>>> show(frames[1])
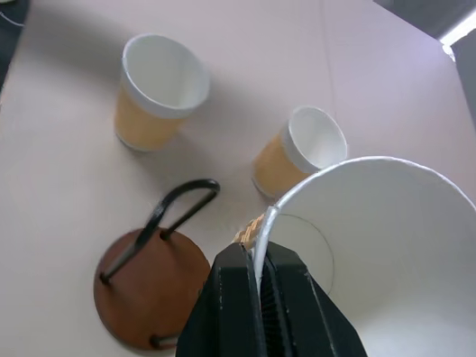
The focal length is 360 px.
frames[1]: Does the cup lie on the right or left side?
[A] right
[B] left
B
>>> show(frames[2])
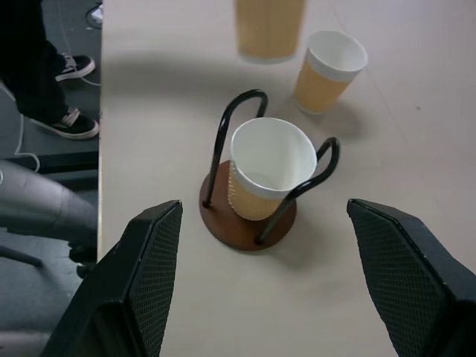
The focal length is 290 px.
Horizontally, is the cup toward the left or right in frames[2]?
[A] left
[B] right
B
